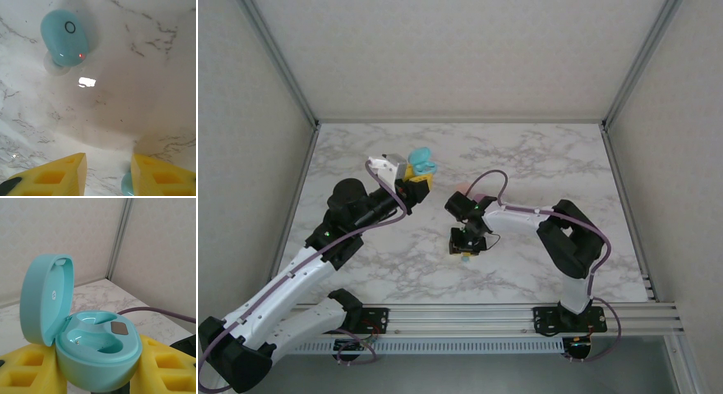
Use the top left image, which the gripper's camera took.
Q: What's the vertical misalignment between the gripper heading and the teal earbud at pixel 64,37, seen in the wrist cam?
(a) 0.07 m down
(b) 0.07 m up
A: (b)
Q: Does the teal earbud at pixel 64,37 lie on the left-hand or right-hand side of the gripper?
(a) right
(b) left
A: (b)
